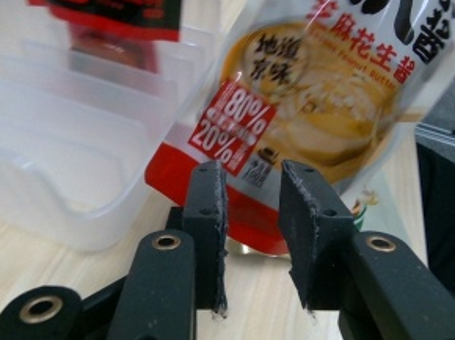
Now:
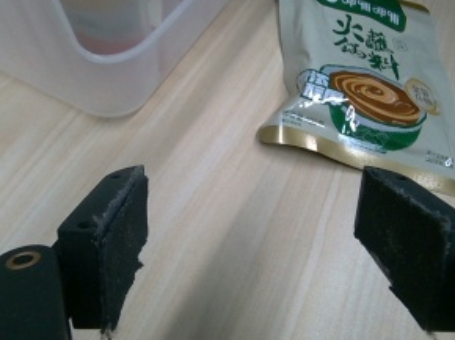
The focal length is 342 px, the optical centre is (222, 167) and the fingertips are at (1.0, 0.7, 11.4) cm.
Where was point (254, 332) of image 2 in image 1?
out of view
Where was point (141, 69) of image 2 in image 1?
[120, 216]
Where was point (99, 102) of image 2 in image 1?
[87, 241]
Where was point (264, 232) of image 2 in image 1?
[240, 338]
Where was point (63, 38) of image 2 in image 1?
[58, 207]
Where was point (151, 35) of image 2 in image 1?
[124, 192]
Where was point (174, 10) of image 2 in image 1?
[138, 173]
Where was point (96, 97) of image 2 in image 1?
[84, 239]
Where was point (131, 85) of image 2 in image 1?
[112, 228]
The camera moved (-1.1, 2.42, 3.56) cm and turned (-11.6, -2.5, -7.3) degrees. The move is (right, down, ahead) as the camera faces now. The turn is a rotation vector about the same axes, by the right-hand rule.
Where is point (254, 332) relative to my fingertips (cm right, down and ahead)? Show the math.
Same point in image 1: out of view, so can't triangulate
Estimated depth ≈ 14.1 cm
Right of the camera = (x − centre x) × depth ÷ focal length = (254 − 222) × 14.1 ÷ 342 = 1.3 cm
Down from the camera = (y − centre y) × depth ÷ focal length = (332 − 167) × 14.1 ÷ 342 = 6.8 cm
From the fingertips = (right, down, depth) − fingertips = (1.3, 6.8, 14.1) − (1.0, 0.7, 11.4) = (0.3, 6.1, 2.7) cm
Would the fingertips close on that exact spot? no
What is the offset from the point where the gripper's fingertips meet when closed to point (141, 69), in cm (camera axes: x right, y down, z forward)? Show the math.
Same point in image 1: (120, 216)
Lens distortion: small
Corrected for the turn = (120, 216) rotated by (11.6, 2.5, 7.3) degrees = (136, 134)
Shift in y = 134 − 69 = 65 px
Pixels from centre = 134 − 167 = -33 px
Depth = (focal length × move down − pixels from centre × move ahead) ÷ shift = (342 × 2.42 − (-33) × 3.56) ÷ 65 = (827.64 − (-117.48)) ÷ 65 = 945.12 ÷ 65 = 14.5 cm
Right of the camera = (x − centre x) × depth ÷ focal length = (141 − 222) × 14.5 ÷ 342 = -3.4 cm
Down from the camera = (y − centre y) × depth ÷ focal length = (69 − 167) × 14.5 ÷ 342 = -4.2 cm
From the fingertips = (right, down, depth) − fingertips = (-3.4, -4.2, 14.5) − (1.0, 0.7, 11.4) = (-4.4, -4.9, 3.1) cm
Would the fingertips close on that exact spot? no
